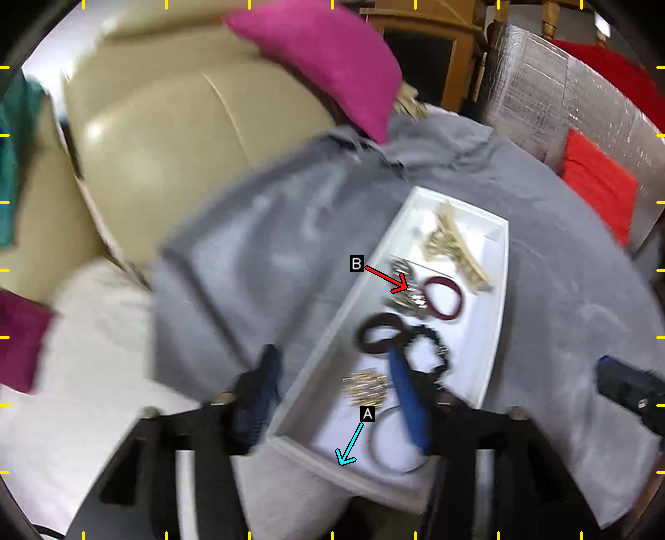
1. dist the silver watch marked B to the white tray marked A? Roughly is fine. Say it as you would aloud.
eighteen centimetres
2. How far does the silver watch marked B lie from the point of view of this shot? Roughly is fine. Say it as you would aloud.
twenty-six centimetres
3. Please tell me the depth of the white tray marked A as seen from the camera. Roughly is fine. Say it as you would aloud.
seventeen centimetres
